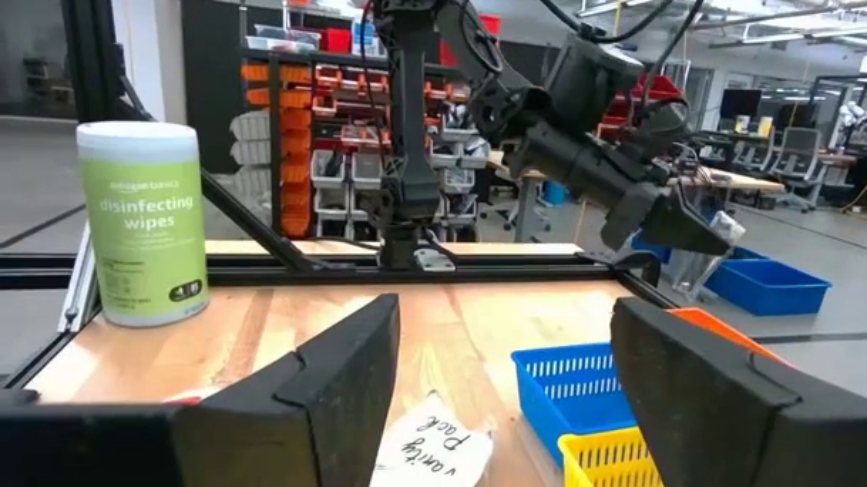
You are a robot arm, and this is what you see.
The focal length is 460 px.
The sideways correction needed to align the end effector with the yellow tray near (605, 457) is 9.6 cm right.
The yellow tray is at a depth of 33.1 cm.
